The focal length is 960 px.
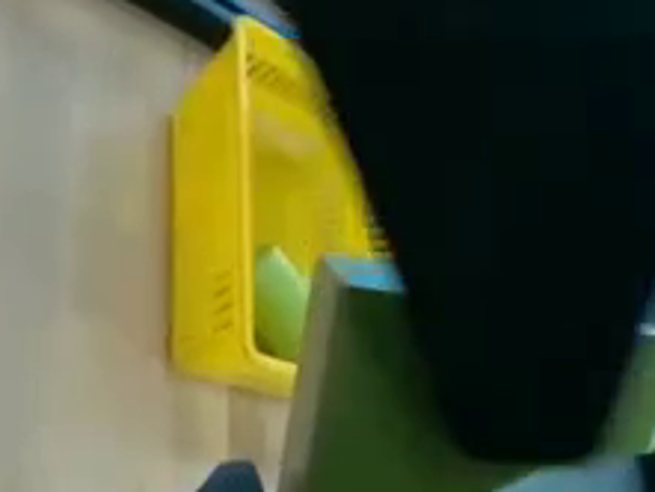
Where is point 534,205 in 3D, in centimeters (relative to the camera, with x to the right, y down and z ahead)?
(1.2, -0.2, 6.0)

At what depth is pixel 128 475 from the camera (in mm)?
352

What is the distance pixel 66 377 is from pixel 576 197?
30.9 cm

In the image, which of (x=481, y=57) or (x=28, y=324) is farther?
(x=28, y=324)

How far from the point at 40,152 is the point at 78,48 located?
2.28 inches

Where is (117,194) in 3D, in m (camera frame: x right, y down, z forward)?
(-0.087, -0.021, 0.394)

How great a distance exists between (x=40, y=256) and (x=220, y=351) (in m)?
0.079

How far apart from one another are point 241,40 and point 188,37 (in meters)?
0.064

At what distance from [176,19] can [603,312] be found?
0.413m

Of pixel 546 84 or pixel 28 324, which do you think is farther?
pixel 28 324

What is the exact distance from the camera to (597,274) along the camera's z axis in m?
0.063

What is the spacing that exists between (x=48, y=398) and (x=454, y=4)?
308 mm

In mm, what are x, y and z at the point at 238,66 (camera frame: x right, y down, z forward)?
(-38, -73, 404)

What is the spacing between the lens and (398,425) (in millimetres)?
78

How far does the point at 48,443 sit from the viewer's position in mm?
329

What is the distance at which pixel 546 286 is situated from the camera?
64mm

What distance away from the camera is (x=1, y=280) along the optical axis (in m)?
0.336

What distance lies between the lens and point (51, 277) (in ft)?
1.162

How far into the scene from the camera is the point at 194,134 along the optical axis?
16.41 inches

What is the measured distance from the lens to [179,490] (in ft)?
1.205

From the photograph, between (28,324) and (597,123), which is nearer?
(597,123)
